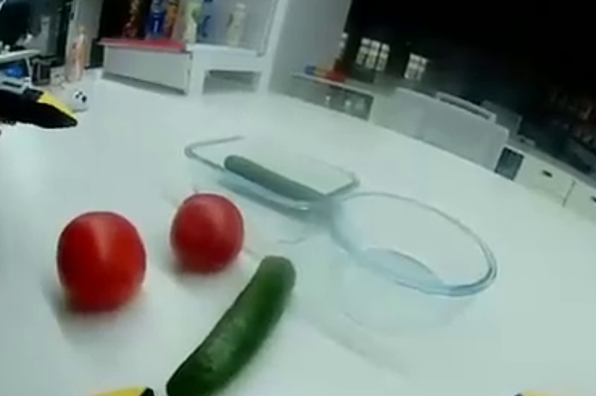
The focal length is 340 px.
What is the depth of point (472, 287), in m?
0.256
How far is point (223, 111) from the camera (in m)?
0.859
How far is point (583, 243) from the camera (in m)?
0.665
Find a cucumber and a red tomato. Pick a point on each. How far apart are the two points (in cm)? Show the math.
Cucumber: at (245, 324), depth ≈ 21.7 cm
Red tomato: at (103, 259), depth ≈ 19.9 cm
Offset across the image ≈ 11.0 cm
Depth offset = 21.7 - 19.9 = 1.8 cm
Total distance = sqrt(offset across the image^2 + depth offset^2) = sqrt(11.0^2 + 1.8^2) = 11.1 cm
